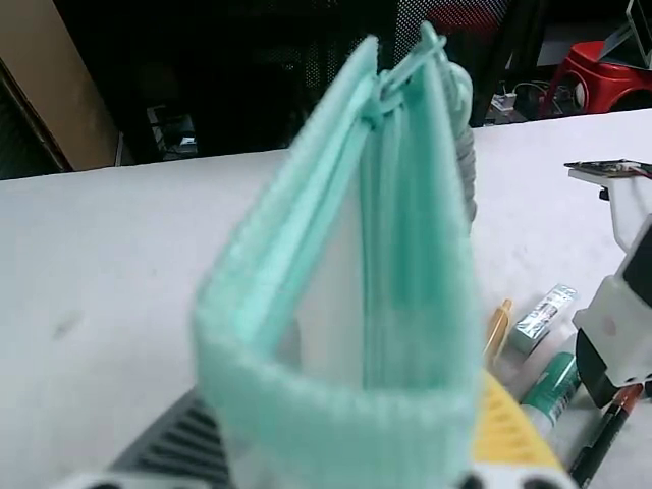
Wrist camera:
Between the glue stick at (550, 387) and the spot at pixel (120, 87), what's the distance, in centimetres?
158 cm
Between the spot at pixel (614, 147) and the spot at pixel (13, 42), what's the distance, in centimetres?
105 cm
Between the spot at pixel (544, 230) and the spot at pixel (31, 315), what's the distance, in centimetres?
40 cm
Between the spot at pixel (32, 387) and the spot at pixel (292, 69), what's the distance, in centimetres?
44 cm
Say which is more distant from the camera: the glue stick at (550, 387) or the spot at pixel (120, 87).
the spot at pixel (120, 87)
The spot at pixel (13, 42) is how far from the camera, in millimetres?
899 mm
